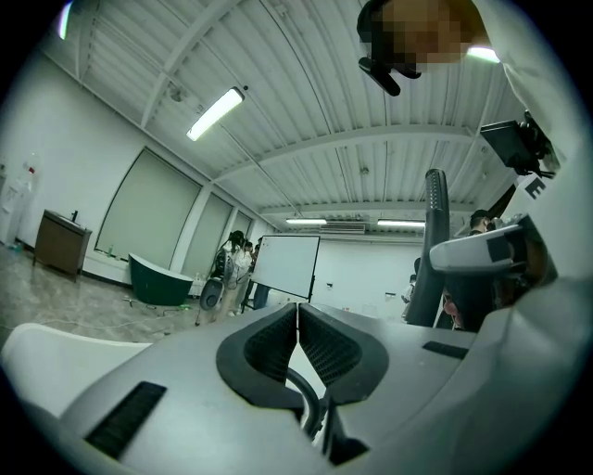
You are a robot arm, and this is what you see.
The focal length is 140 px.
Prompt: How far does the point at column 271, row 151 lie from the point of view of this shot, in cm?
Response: 278.3 centimeters or so.

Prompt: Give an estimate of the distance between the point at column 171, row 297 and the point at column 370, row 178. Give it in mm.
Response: About 5461 millimeters.

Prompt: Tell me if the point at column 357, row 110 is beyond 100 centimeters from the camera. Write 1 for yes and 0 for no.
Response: 1

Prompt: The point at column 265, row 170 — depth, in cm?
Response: I'd estimate 343.7 centimeters.

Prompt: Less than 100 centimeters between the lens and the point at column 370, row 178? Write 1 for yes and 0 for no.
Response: 0

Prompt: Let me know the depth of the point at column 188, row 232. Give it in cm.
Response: Somewhere near 346.3 centimeters.

